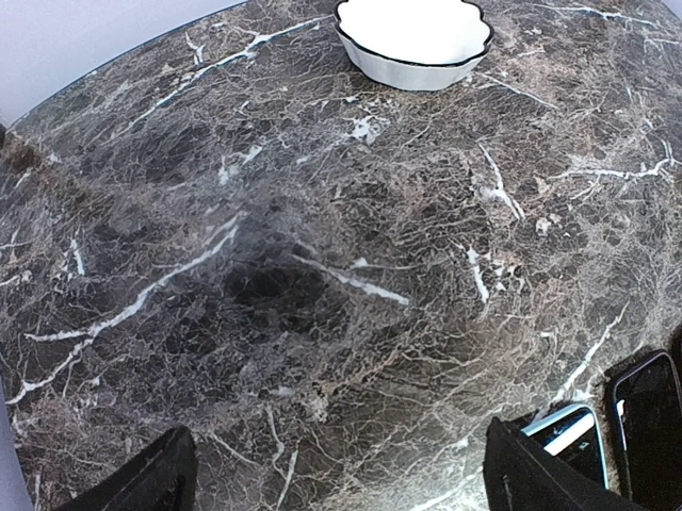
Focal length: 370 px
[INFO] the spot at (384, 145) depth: 27.5 cm
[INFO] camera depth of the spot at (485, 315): 23.0 cm
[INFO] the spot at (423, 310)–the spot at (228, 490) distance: 17.9 cm
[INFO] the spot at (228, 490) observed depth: 20.3 cm
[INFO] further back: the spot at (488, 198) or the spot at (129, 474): The spot at (488, 198)
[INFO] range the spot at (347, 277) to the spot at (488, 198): 12.2 cm
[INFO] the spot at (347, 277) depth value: 24.4 cm
